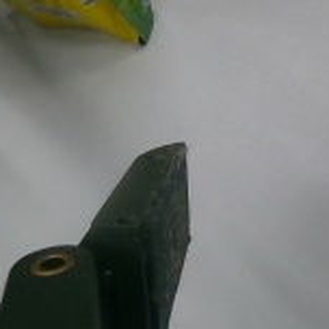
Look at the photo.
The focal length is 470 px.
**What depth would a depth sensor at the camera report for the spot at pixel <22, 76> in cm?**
approximately 26.2 centimeters

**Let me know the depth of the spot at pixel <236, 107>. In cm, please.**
approximately 21.6 centimeters

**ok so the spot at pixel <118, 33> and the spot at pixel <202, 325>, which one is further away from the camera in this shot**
the spot at pixel <118, 33>

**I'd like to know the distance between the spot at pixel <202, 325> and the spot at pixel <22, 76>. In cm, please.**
approximately 16.4 centimeters

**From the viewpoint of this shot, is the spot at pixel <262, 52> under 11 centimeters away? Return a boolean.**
false

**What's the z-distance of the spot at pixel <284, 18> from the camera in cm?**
approximately 24.0 centimeters

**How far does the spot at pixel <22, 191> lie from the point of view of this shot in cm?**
approximately 22.1 centimeters

